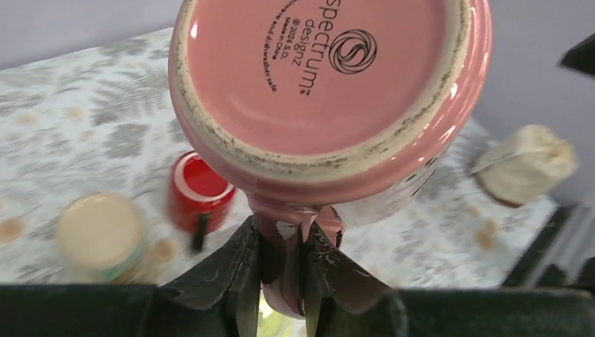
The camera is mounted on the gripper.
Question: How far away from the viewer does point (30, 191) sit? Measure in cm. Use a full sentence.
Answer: Along the camera's viewing axis, point (30, 191) is 44.9 cm out.

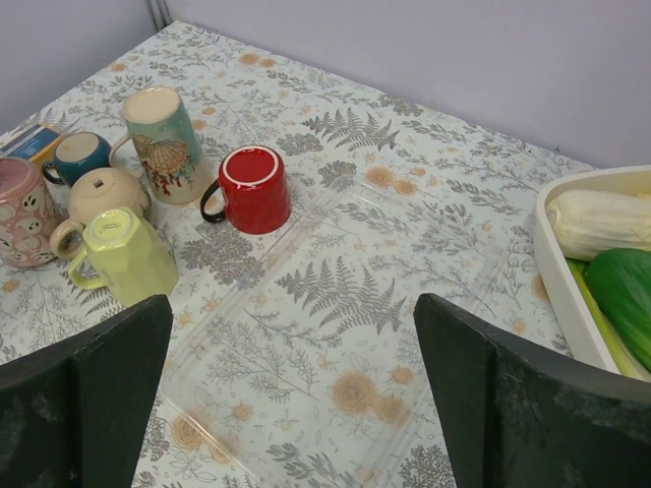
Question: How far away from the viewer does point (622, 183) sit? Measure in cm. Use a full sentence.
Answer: Along the camera's viewing axis, point (622, 183) is 53.5 cm out.

